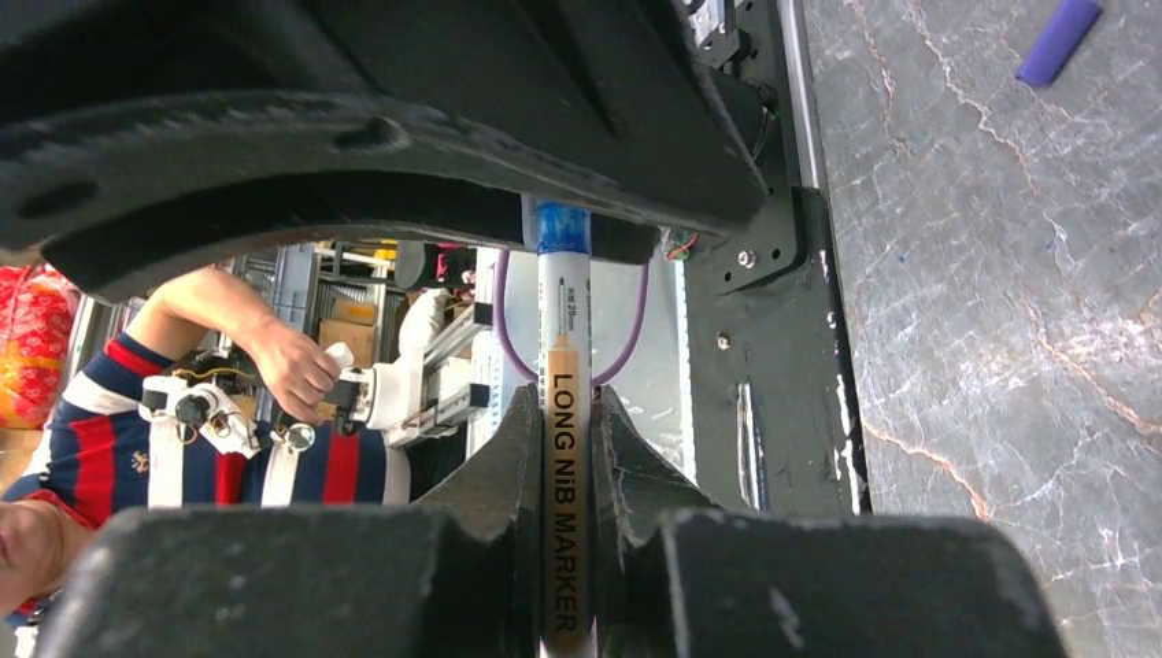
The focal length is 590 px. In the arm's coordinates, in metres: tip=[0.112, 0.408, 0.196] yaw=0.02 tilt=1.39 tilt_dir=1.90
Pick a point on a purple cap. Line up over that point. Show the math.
Purple cap: at (1043, 71)
Going straight down, the gripper lands at: (969, 449)
Gap right in the picture ≈ 0.061 m
Gap up in the picture ≈ 0.139 m
Picture right, in the arm's axes = (cos(yaw), sin(yaw)) = (cos(0.02), sin(0.02)) = (1.000, 0.020)
Picture up, in the arm's axes = (-sin(yaw), cos(yaw)) = (-0.020, 1.000)
Move = gap right * picture right + gap up * picture up = 0.061 * (1.000, 0.020) + 0.139 * (-0.020, 1.000) = (0.058, 0.140) m
Target = tip + move = (0.112, 0.408) + (0.058, 0.140) = (0.170, 0.548) m
Length of the move = sqrt(0.058^2 + 0.140^2) = 0.152 m
Lined up before moving (within 0.02 m)? 0.152 >= 0.02, so no
